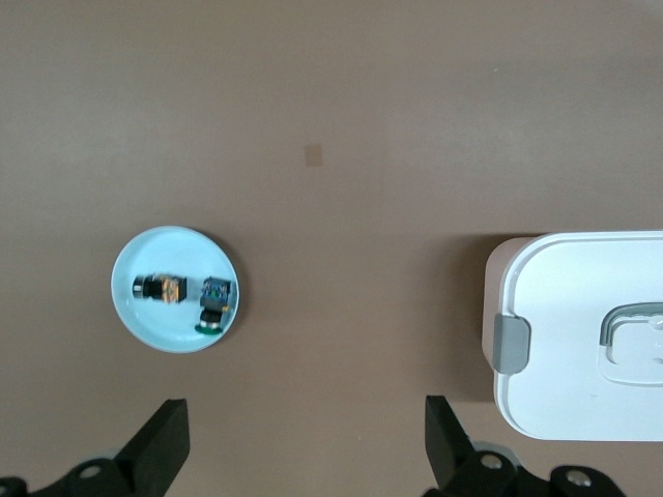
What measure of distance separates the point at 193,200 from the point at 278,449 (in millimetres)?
406

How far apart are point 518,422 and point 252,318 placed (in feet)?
1.22

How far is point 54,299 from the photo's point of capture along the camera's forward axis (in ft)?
1.97

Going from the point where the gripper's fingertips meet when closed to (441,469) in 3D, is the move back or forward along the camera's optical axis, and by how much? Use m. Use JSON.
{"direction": "back", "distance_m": 0.040}

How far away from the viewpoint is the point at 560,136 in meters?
0.54

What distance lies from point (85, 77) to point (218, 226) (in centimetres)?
26.9

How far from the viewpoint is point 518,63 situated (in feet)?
1.71

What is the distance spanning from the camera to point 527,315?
42.2cm

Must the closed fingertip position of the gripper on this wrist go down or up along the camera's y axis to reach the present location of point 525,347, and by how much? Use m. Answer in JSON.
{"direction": "down", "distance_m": 0.038}

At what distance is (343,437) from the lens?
0.62 metres

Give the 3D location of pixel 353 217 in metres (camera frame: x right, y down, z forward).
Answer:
(0.027, -0.049, 0.564)

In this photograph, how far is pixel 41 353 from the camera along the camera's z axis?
2.021 feet

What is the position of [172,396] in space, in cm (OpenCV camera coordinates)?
(-25.2, 22.3, 62.1)

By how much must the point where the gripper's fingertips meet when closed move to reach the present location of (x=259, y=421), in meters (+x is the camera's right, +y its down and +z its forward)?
(-0.107, 0.201, 0.458)

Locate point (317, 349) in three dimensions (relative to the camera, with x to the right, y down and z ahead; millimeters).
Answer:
(-26, 144, 599)

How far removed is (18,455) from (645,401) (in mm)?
893

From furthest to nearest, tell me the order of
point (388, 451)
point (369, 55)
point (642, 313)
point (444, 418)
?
point (388, 451) > point (369, 55) > point (642, 313) > point (444, 418)

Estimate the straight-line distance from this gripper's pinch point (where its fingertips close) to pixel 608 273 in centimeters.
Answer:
38.5

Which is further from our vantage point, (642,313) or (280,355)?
(280,355)

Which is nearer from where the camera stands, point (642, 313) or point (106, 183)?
point (642, 313)

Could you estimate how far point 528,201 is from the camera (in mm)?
551

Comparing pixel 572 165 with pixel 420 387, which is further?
pixel 420 387

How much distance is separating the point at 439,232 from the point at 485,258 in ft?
0.25

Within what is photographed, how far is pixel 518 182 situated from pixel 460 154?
0.09 metres

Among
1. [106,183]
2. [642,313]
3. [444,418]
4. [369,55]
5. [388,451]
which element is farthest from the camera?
[388,451]

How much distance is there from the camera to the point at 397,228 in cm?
56.4

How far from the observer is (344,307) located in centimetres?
58.6
